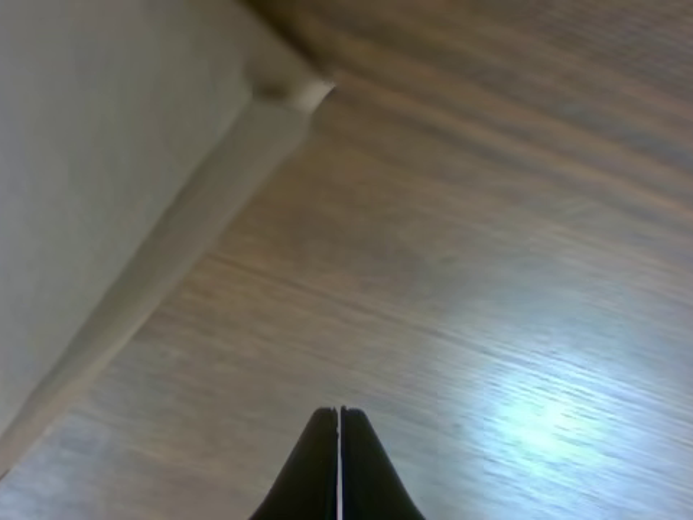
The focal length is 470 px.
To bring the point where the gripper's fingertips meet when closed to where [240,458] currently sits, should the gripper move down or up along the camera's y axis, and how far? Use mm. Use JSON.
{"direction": "down", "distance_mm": 55}

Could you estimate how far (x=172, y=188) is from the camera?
0.165m

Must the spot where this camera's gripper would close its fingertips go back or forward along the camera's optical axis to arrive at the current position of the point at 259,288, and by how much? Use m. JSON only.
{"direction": "forward", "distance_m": 0.087}

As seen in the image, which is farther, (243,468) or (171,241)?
(243,468)

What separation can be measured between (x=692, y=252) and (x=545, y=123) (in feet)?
0.235

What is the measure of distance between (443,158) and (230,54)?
0.079 m

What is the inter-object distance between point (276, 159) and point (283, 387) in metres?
0.094

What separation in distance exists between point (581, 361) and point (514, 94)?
10.5 centimetres

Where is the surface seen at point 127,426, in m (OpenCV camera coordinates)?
(-0.098, 0.075, 0.208)

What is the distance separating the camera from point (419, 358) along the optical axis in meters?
0.187

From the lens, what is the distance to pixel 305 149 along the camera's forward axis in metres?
0.163

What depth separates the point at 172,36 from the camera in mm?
150

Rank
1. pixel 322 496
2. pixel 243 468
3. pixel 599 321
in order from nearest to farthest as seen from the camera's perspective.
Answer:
pixel 322 496
pixel 599 321
pixel 243 468

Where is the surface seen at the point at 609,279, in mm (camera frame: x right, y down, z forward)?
(96, 7, 171)

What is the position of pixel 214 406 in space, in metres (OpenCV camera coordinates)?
(-0.057, 0.063, 0.201)

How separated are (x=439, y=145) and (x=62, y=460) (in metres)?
0.220

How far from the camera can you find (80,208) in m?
0.169

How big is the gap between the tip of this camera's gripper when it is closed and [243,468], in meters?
0.138

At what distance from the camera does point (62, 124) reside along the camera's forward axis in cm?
16.0

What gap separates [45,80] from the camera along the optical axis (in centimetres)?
15.6

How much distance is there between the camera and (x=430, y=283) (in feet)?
0.579

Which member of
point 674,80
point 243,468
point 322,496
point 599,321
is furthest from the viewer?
point 243,468

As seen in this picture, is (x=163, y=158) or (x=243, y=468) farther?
(x=243, y=468)

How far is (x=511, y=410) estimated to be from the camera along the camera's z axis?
19.2cm

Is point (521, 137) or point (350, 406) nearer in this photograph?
point (521, 137)

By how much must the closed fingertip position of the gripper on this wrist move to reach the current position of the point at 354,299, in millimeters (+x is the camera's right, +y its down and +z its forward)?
(4, -19, 86)

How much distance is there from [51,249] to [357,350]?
0.123m
